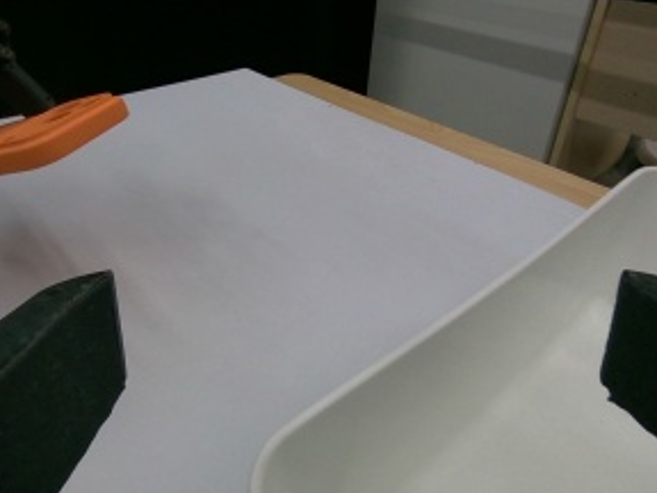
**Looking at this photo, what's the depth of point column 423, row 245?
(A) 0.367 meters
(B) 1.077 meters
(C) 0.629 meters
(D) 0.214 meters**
A

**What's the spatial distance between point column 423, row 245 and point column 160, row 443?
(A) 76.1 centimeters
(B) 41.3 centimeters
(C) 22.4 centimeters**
C

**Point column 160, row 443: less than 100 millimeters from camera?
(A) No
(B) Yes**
A

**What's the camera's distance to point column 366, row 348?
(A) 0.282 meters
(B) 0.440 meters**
A

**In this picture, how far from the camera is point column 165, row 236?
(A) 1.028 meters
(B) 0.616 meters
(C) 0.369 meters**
C

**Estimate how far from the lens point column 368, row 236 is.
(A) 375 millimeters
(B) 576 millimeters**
A

